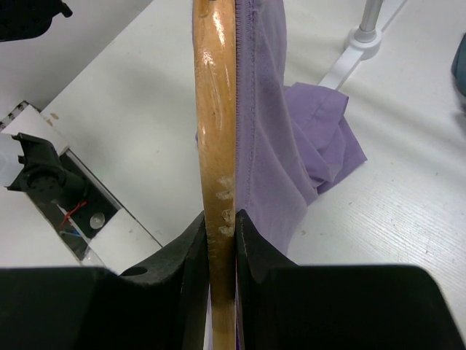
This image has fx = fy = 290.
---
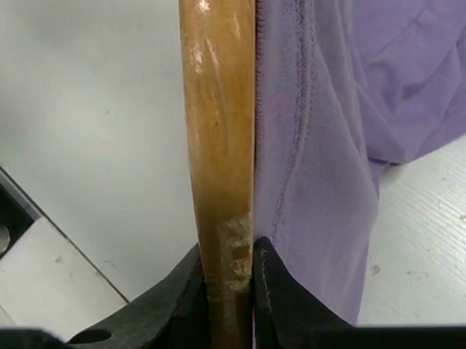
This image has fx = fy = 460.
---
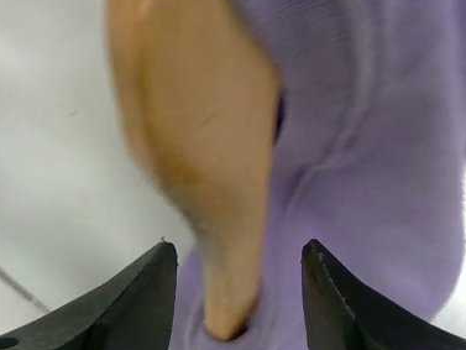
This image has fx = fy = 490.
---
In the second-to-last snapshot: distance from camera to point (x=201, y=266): 4.5 in
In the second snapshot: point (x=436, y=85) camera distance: 15.5 in
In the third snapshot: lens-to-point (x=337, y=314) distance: 3.5 in
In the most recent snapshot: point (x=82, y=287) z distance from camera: 13.0 in
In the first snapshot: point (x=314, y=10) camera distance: 22.8 in
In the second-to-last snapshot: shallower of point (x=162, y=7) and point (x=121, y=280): point (x=121, y=280)
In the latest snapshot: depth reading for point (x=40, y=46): 15.2 in
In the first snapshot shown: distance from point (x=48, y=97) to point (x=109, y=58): 8.2 in
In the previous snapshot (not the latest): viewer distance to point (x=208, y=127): 3.6 in
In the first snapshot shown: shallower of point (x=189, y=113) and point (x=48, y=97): point (x=189, y=113)
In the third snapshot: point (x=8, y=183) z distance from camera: 14.1 in
